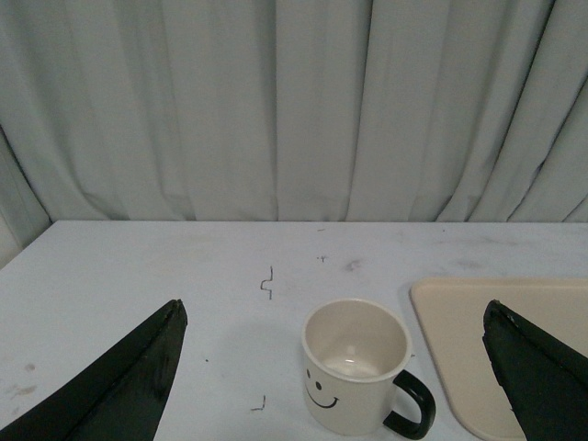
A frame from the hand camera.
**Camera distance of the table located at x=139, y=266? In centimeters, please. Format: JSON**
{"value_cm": 53.6}

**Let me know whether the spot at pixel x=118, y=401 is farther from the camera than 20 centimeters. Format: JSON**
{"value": false}

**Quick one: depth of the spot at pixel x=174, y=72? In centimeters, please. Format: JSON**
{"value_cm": 47.7}

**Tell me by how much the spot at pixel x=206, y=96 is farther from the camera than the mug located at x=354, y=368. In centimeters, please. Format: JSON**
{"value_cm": 11.4}

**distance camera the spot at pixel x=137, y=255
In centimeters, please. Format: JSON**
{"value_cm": 56.0}

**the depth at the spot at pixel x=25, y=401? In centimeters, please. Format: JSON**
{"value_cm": 34.5}

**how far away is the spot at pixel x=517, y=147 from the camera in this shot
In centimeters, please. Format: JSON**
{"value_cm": 53.7}

